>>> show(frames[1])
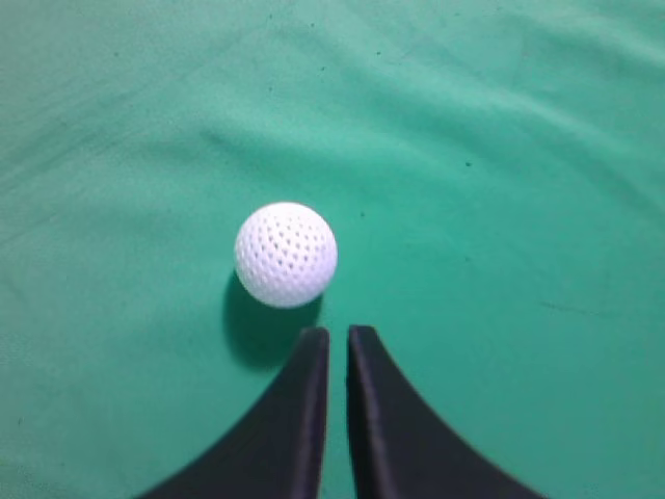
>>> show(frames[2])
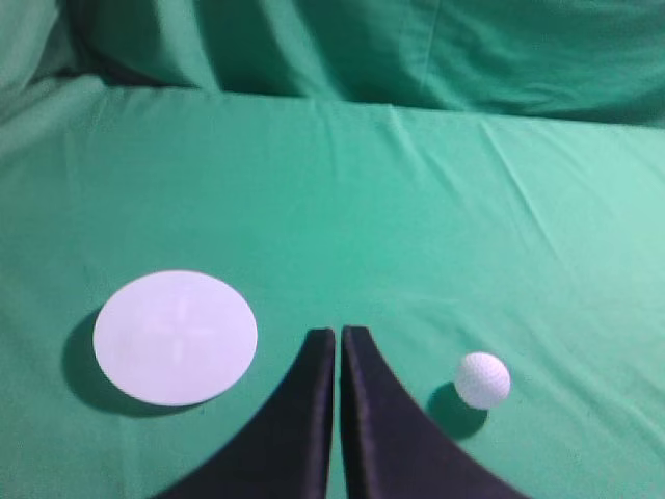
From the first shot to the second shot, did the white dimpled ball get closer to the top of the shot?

no

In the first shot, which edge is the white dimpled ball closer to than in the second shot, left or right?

left

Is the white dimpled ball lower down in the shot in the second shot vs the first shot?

yes

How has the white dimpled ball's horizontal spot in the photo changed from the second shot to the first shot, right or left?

left

